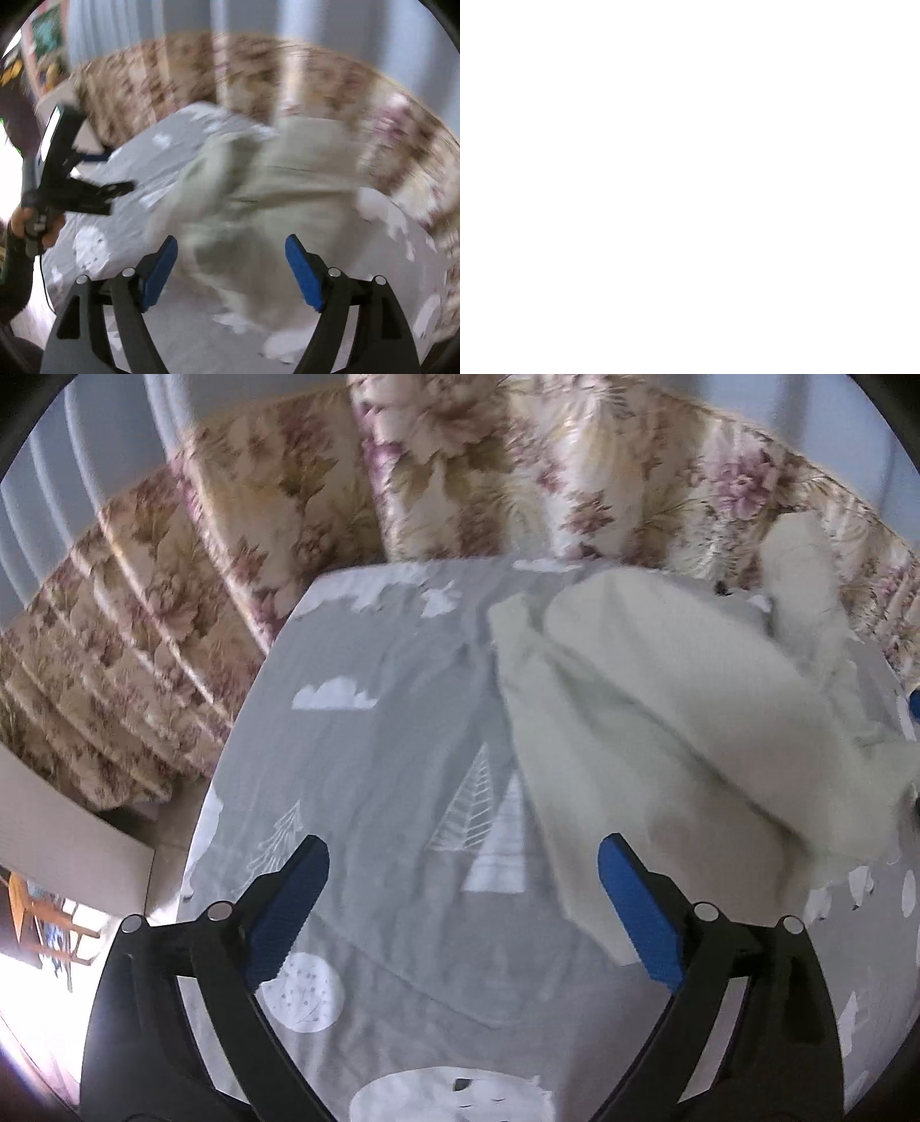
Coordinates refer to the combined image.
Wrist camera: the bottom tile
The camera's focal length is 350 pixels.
Between the spot at pixel (273, 961) and the grey printed bed sheet at (391, 749), the one closer to the camera is the spot at pixel (273, 961).
The spot at pixel (175, 818) has a depth from the camera of 98.3 centimeters.
Measured in 3D, the distance from the grey printed bed sheet at (391, 749) to the spot at pixel (175, 818) is 127.6 centimeters.
Between the spot at pixel (715, 861) and the large cream garment at (662, 731), the more distant from the lens is the large cream garment at (662, 731).
Seen from the camera, of the spot at pixel (539, 784) and the spot at pixel (586, 545) the further one is the spot at pixel (586, 545).
